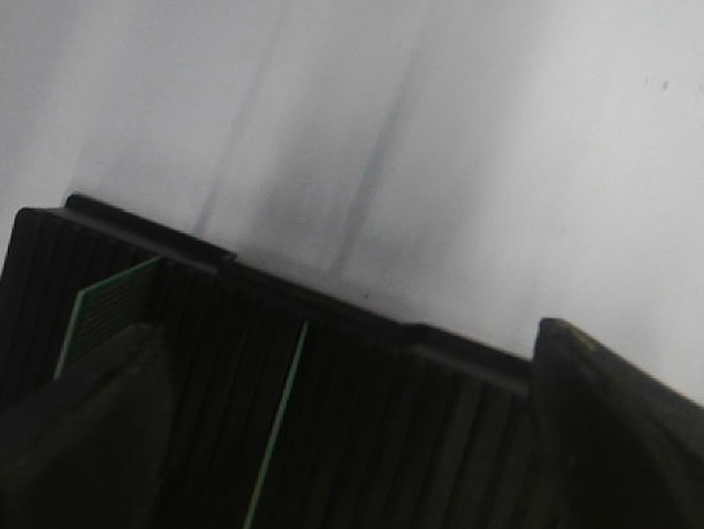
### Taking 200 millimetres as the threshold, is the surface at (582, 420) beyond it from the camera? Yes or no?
no

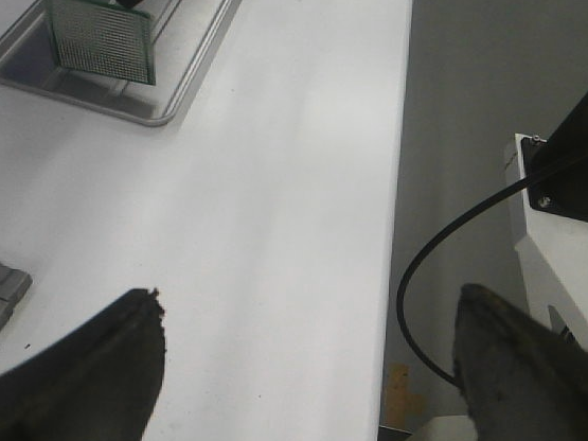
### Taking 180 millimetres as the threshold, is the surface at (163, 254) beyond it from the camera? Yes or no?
yes

